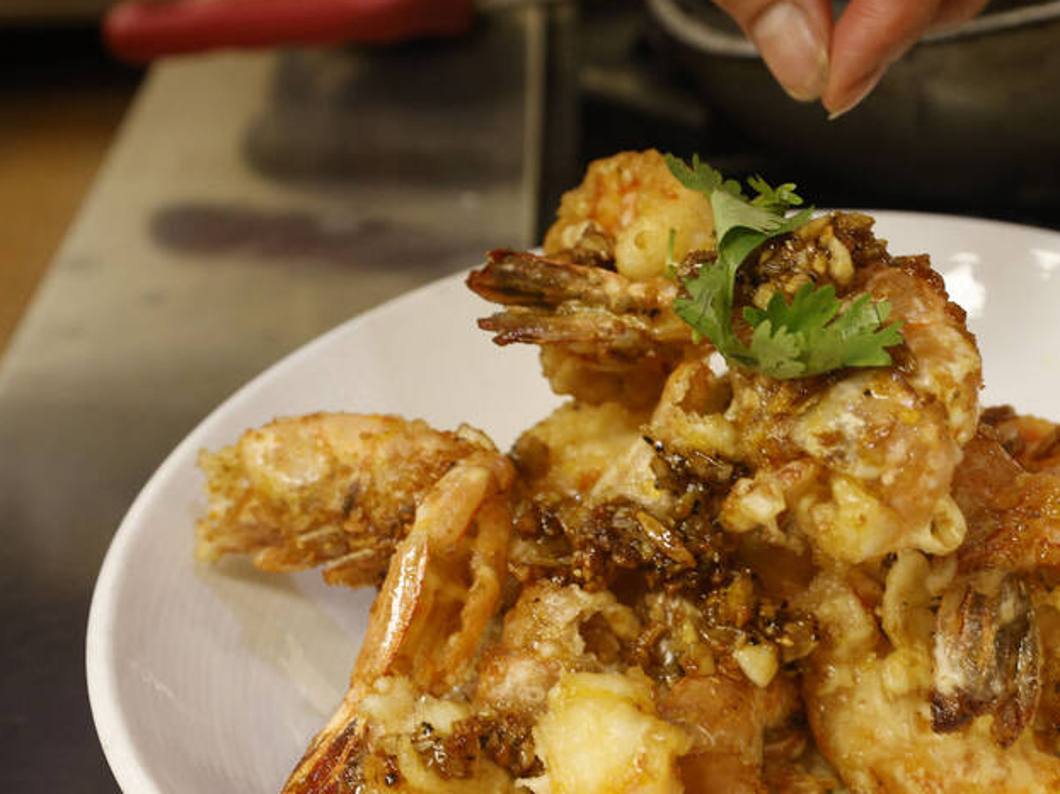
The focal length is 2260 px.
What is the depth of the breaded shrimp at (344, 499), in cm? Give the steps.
Edge pixels: (199, 456), (452, 469)
Real size: about 4.6 cm
Size in the image = sqrt((452 - 199)^2 + (469 - 456)^2) = 253 px
Depth = focal length * real size / size in the image = 2260 * 4.6 / 253 = 41.1 cm
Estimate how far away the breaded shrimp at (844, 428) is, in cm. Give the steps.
Edge pixels: (846, 212), (846, 565)
Real size: about 5.7 cm
Size in the image = 565 - 212 = 353 px
Depth = focal length * real size / size in the image = 2260 * 5.7 / 353 = 36.5 cm
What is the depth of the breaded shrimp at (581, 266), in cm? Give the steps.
Edge pixels: (669, 164), (494, 340)
Real size: about 4.5 cm
Size in the image = sqrt((669 - 494)^2 + (340 - 164)^2) = 248 px
Depth = focal length * real size / size in the image = 2260 * 4.5 / 248 = 41.0 cm
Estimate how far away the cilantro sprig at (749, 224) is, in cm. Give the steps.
Edge pixels: (669, 157), (839, 370)
Real size: about 4.5 cm
Size in the image = sqrt((839 - 669)^2 + (370 - 157)^2) = 273 px
Depth = focal length * real size / size in the image = 2260 * 4.5 / 273 = 37.3 cm
